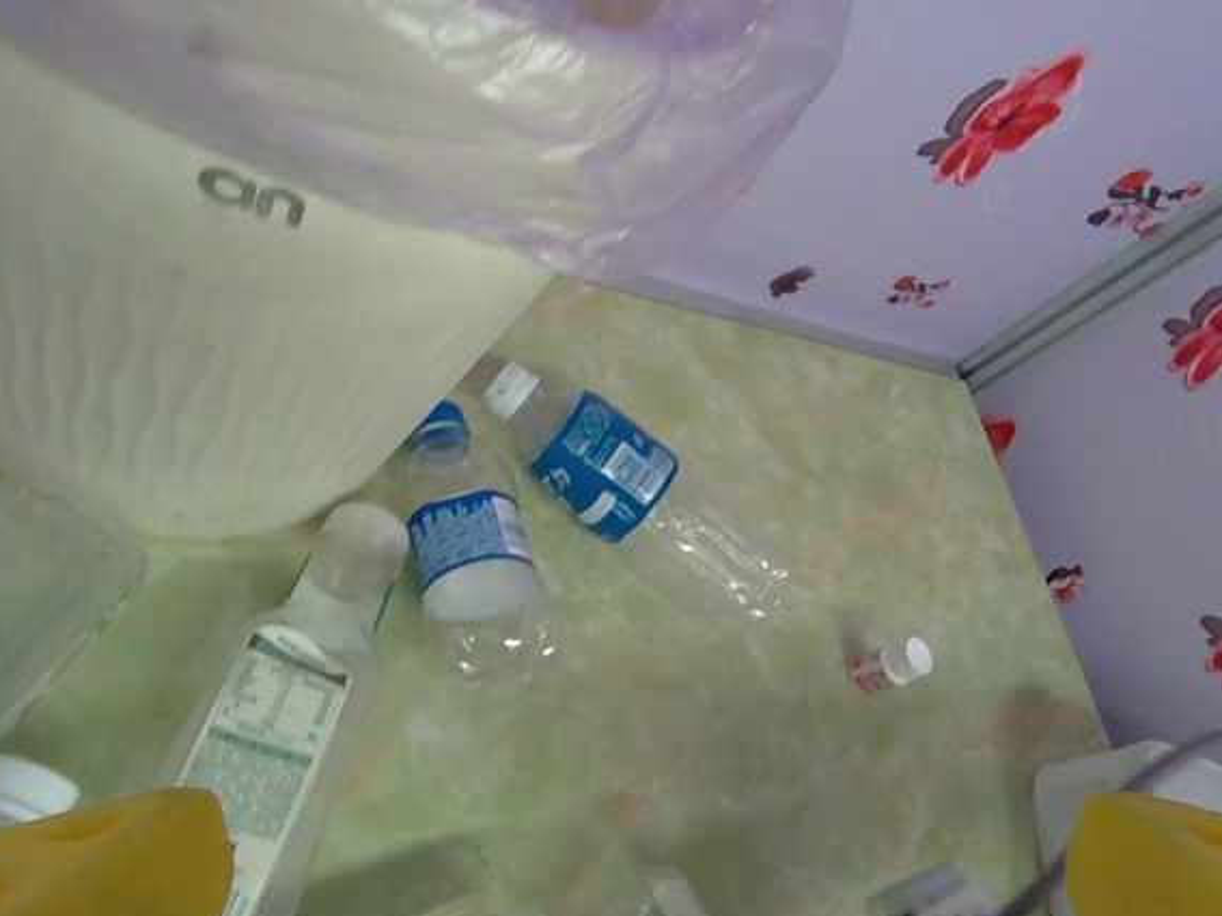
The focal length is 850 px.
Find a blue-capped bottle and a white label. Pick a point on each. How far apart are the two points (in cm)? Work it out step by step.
Blue-capped bottle: pixel (485, 602), depth ~ 39.0 cm
White label: pixel (270, 727), depth ~ 30.6 cm
Gap in the image plane ~ 7.4 cm
Depth gap = 39.0 - 30.6 = 8.4 cm
Straight-line distance = sqrt(gap in the image plane**2 + depth gap**2) = sqrt(7.4**2 + 8.4**2) = 11.2 cm
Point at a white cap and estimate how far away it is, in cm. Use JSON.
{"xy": [11, 787], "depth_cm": 27.1}
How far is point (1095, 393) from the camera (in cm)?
83.3
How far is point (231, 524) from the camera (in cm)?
36.5
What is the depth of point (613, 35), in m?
0.17
